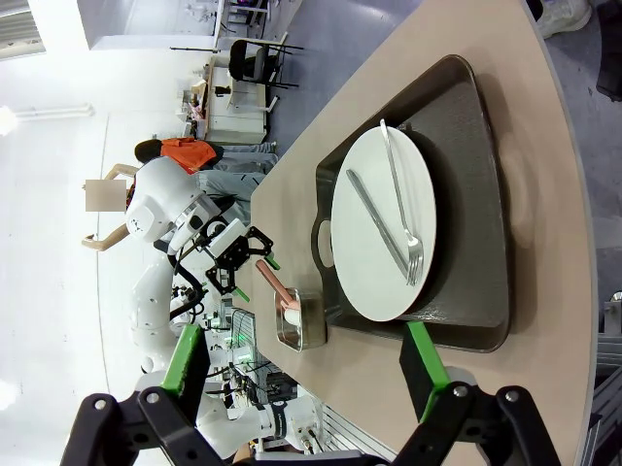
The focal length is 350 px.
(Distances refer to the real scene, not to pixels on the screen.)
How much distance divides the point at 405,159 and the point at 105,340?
4914 mm

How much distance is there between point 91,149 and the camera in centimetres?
415.9

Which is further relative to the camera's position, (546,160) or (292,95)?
(292,95)

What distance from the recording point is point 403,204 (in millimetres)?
411

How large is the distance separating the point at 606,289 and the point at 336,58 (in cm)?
236.0

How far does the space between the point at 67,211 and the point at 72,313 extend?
1.38 metres

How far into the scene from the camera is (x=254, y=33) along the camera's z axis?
4.70 m

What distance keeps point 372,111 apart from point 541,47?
30.1 cm

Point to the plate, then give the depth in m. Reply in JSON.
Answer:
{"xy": [369, 252], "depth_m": 0.494}

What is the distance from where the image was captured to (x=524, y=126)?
0.26 meters

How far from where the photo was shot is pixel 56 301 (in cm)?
383.5

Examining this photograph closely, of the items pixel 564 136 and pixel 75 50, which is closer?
pixel 564 136

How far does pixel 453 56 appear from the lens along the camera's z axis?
298mm

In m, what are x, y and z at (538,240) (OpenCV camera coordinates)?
(0.192, 0.002, 0.256)

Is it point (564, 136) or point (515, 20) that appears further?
point (515, 20)

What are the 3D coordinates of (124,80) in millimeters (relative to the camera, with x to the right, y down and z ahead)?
(-2588, -2189, 4051)

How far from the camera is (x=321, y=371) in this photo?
0.69m

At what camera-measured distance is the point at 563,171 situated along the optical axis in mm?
229
